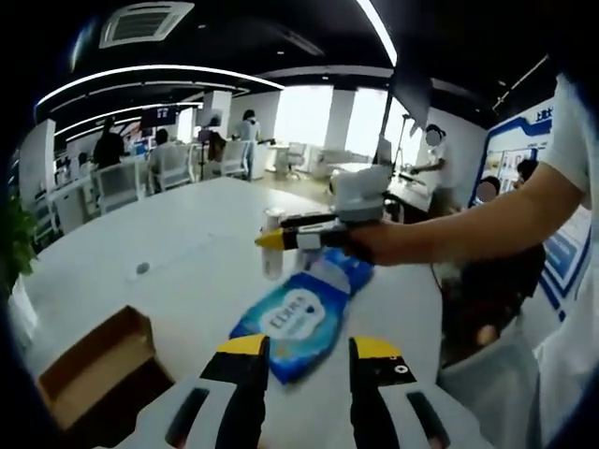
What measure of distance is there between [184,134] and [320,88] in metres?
4.229

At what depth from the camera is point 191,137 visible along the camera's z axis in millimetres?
4568

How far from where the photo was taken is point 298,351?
0.228 meters

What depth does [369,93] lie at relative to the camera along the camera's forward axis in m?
3.441

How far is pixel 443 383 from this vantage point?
0.666ft

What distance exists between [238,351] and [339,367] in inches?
8.61

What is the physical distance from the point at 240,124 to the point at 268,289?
11.209 ft

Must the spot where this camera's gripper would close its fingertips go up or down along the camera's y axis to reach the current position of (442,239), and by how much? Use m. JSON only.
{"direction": "up", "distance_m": 0.056}

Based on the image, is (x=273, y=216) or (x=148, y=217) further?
(x=148, y=217)

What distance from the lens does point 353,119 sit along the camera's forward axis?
3.888 m

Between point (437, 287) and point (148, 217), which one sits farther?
point (148, 217)

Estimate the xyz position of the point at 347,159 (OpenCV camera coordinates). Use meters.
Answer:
(0.902, -1.975, 4.266)

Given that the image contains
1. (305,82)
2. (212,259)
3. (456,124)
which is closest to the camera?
(212,259)

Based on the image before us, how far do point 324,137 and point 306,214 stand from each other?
4.749 meters

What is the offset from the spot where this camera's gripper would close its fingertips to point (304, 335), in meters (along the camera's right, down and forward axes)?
(-0.004, 0.074, 0.125)

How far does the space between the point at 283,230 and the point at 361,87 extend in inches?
197.59

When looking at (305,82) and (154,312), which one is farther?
(305,82)

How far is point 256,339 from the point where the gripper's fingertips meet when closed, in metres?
0.038

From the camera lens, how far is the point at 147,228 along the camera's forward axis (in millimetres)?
476

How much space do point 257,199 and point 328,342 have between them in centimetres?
66.4

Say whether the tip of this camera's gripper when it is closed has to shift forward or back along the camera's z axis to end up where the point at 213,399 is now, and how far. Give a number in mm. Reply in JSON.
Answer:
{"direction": "back", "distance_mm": 79}

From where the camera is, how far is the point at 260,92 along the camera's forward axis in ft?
14.316

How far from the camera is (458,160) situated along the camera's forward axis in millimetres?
2990

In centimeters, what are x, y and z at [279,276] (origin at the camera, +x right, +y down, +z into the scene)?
(-5.1, 5.6, 33.6)

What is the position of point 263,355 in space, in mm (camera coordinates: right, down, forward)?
(-22, 55, 83)

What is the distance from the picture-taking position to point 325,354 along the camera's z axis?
26.2 centimetres

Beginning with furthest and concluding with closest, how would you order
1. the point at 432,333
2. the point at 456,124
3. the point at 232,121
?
the point at 232,121 → the point at 456,124 → the point at 432,333
